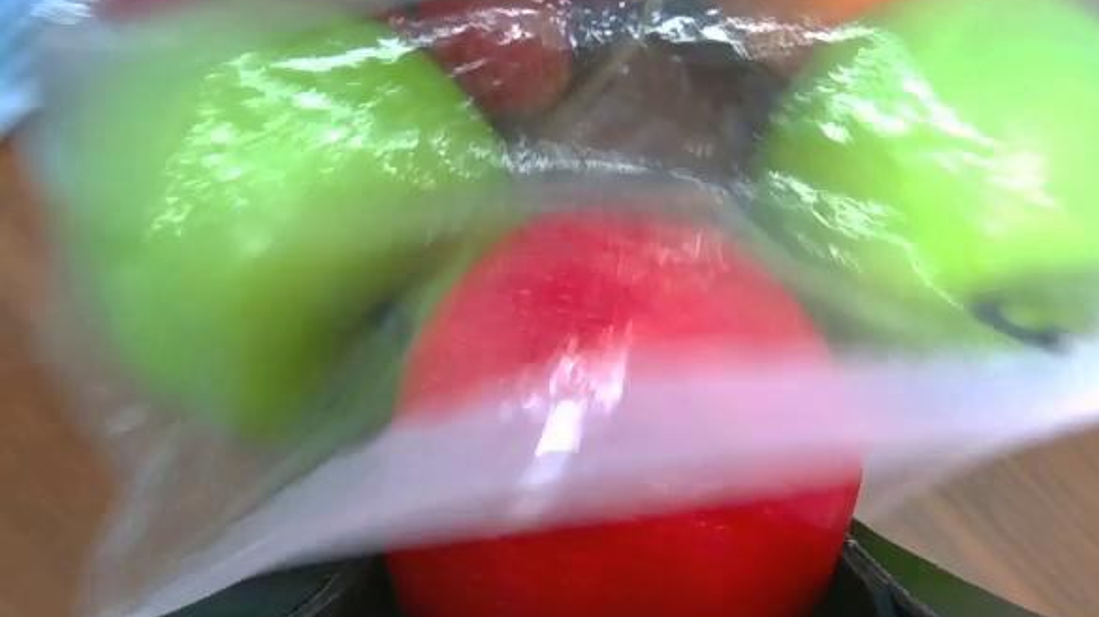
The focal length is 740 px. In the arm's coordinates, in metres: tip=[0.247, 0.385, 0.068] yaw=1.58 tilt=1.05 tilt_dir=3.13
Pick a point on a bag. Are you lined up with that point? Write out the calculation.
Bag: pixel (311, 356)
Going straight down, the gripper lands at: (610, 493)
Error right in the picture ≈ -0.070 m
Error up in the picture ≈ 0.033 m
Picture right, in the arm's axes = (cos(yaw), sin(yaw)) = (cos(1.58), sin(1.58)) = (-0.009, 1.000)
Picture up, in the arm's axes = (-sin(yaw), cos(yaw)) = (-1.000, -0.009)
Move = error right × picture right + error up × picture up = -0.070 × (-0.009, 1.000) + 0.033 × (-1.000, -0.009) = (-0.032, -0.070) m
Target = tip + move = (0.247, 0.385) + (-0.032, -0.070) = (0.215, 0.315) m
Length of the move = √((-0.032)² + (-0.070)²) = 0.077 m
Lined up (within 0.02 m)? 0.077 ≥ 0.02, so no
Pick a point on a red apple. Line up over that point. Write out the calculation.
Red apple: pixel (650, 604)
Going straight down, the gripper lands at: (610, 493)
Error right in the picture ≈ 0.005 m
Error up in the picture ≈ -0.017 m
Picture right, in the arm's axes = (cos(yaw), sin(yaw)) = (cos(1.58), sin(1.58)) = (-0.009, 1.000)
Picture up, in the arm's axes = (-sin(yaw), cos(yaw)) = (-1.000, -0.009)
Move = error right × picture right + error up × picture up = 0.005 × (-0.009, 1.000) + (-0.017) × (-1.000, -0.009) = (0.017, 0.005) m
Target = tip + move = (0.247, 0.385) + (0.017, 0.005) = (0.264, 0.390) m
Length of the move = √(0.017² + 0.005²) = 0.018 m
Lined up already (within 0.02 m)? 0.018 < 0.02, so yes
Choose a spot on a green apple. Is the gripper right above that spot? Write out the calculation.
Green apple: pixel (971, 157)
Going straight down, the gripper lands at: (610, 493)
Error right in the picture ≈ 0.090 m
Error up in the picture ≈ 0.083 m
Picture right, in the arm's axes = (cos(yaw), sin(yaw)) = (cos(1.58), sin(1.58)) = (-0.009, 1.000)
Picture up, in the arm's axes = (-sin(yaw), cos(yaw)) = (-1.000, -0.009)
Move = error right × picture right + error up × picture up = 0.090 × (-0.009, 1.000) + 0.083 × (-1.000, -0.009) = (-0.084, 0.089) m
Target = tip + move = (0.247, 0.385) + (-0.084, 0.089) = (0.163, 0.474) m
Length of the move = √((-0.084)² + 0.089²) = 0.122 m
Lined up (within 0.02 m)? 0.122 ≥ 0.02, so no
